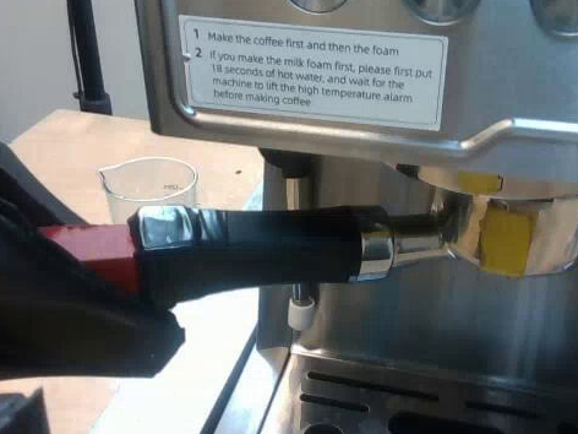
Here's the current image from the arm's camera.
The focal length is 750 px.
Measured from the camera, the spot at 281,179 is 33.9cm away.
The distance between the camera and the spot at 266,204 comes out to 35.9cm.
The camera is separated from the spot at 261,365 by 38.5cm.
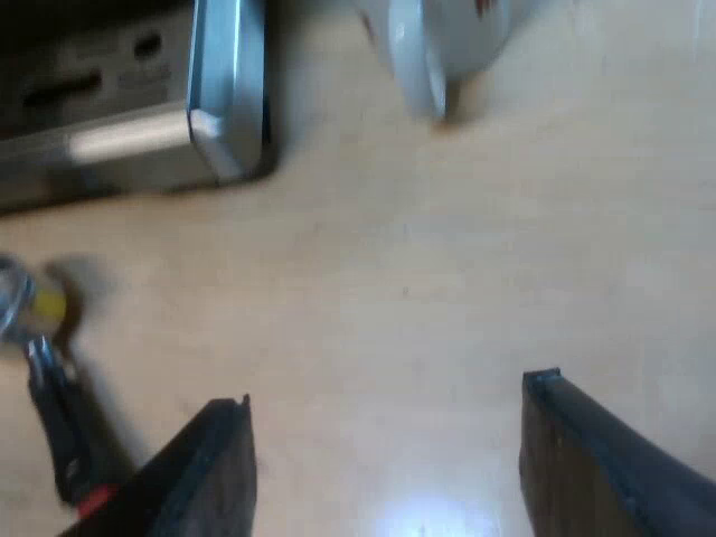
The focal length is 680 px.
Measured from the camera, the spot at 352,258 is 36.0cm away.
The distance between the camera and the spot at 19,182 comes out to 40.0cm.
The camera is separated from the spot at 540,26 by 37.7cm.
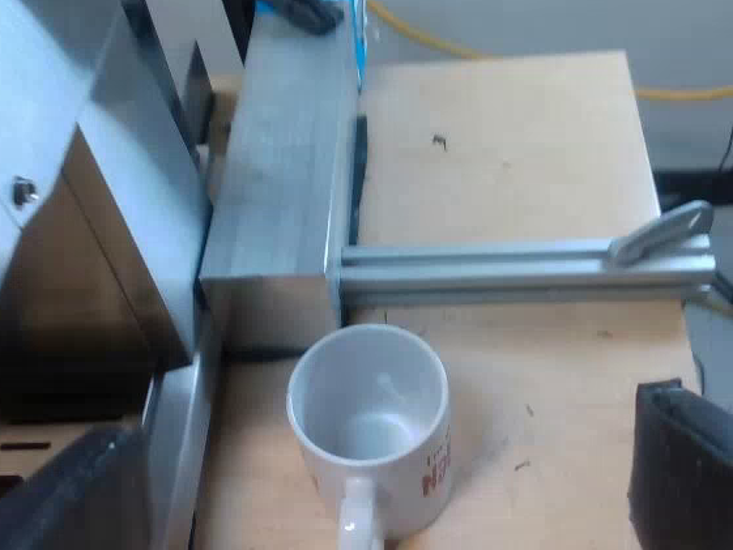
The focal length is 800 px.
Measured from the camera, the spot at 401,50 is 120.7cm away.
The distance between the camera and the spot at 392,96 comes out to 66.1cm.
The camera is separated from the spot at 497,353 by 50.3cm.
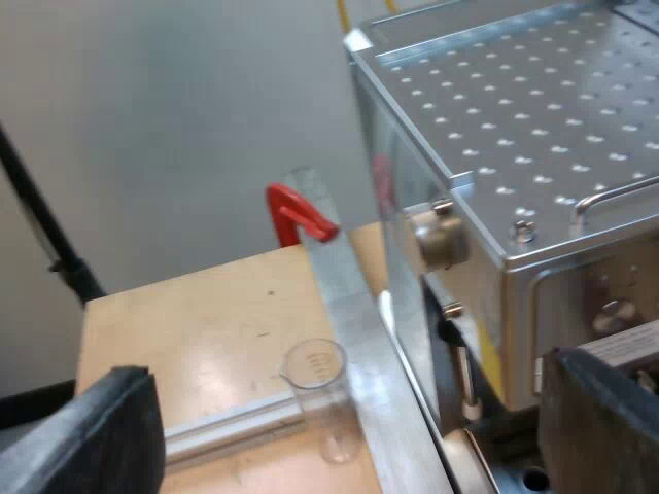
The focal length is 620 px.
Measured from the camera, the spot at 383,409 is 52.9cm away.
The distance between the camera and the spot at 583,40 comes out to 36.2cm.
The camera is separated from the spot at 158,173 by 132.8cm.
